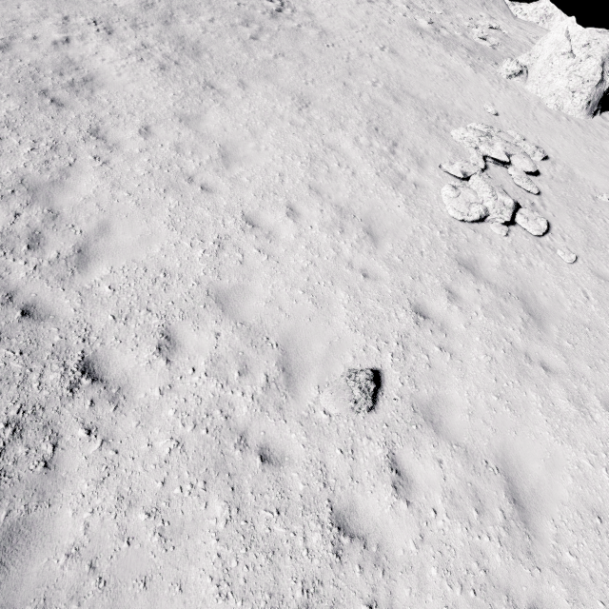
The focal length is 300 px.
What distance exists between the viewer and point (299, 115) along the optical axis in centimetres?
969

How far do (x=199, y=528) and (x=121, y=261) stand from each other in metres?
4.46

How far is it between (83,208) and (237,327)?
12.8 feet

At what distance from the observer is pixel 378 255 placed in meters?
7.16

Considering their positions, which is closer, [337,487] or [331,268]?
[337,487]

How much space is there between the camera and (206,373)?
4824 millimetres

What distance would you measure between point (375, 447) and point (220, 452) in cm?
237

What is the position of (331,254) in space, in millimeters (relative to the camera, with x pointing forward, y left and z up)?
(6844, -610, 1123)

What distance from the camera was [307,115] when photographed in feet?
32.2

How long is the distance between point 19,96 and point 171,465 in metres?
8.80

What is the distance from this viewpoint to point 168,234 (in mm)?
6105

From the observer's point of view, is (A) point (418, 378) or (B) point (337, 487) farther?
(A) point (418, 378)

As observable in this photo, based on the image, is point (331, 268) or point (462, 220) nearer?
point (331, 268)

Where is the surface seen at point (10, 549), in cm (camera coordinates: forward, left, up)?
(321, 309, -258)

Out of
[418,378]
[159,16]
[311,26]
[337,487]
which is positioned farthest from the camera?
[311,26]

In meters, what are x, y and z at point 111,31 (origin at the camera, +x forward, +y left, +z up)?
(9.56, 6.05, 8.56)

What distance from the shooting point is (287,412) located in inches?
189

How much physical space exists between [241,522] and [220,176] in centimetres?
696

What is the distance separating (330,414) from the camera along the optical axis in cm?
493

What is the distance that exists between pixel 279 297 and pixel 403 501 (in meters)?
3.89

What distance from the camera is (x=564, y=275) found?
813 cm

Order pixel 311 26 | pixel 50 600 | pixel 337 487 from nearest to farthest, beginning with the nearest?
pixel 50 600
pixel 337 487
pixel 311 26

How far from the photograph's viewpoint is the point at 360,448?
4746mm
